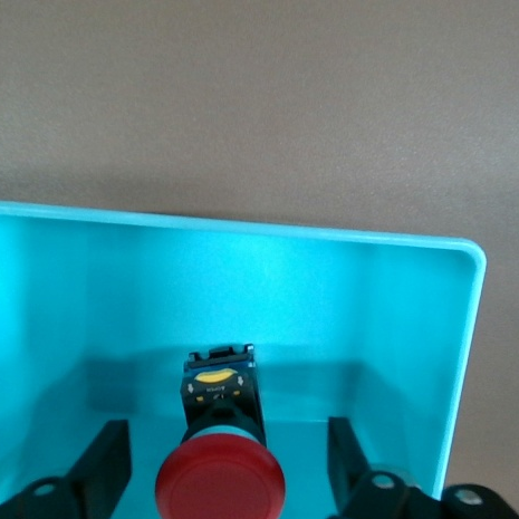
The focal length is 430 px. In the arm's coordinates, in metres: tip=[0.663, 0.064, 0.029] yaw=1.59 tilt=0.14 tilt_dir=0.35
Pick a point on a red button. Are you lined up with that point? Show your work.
Red button: pixel (220, 489)
Where the gripper would land: (229, 436)
Offset right in the picture ~ -0.002 m
Offset up in the picture ~ 0.012 m, after correcting for the viewing angle (in raw pixels, the point is below the landing spot)
Picture right, in the arm's axes = (cos(yaw), sin(yaw)) = (cos(1.59), sin(1.59)) = (-0.019, 1.000)
Picture up, in the arm's axes = (-sin(yaw), cos(yaw)) = (-1.000, -0.019)
Move = offset right * picture right + offset up * picture up = -0.002 * (-0.019, 1.000) + 0.012 * (-1.000, -0.019) = (-0.012, -0.002) m
Goal = tip + move = (0.663, 0.064) + (-0.012, -0.002) = (0.651, 0.062) m
Distance to move = sqrt((-0.012)**2 + (-0.002)**2) = 0.012 m
Lined up (within 0.02 m)? 0.012 < 0.02, so yes
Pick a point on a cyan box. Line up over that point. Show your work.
Cyan box: pixel (454, 335)
Where the gripper would land: (229, 436)
Offset right in the picture ~ 0.069 m
Offset up in the picture ~ 0.049 m
Picture right, in the arm's axes = (cos(yaw), sin(yaw)) = (cos(1.59), sin(1.59)) = (-0.019, 1.000)
Picture up, in the arm's axes = (-sin(yaw), cos(yaw)) = (-1.000, -0.019)
Move = offset right * picture right + offset up * picture up = 0.069 * (-0.019, 1.000) + 0.049 * (-1.000, -0.019) = (-0.050, 0.068) m
Goal = tip + move = (0.663, 0.064) + (-0.050, 0.068) = (0.613, 0.132) m
Distance to move = sqrt((-0.050)**2 + 0.068**2) = 0.084 m
Lined up to begin with (within 0.02 m)? 0.084 >= 0.02, so no
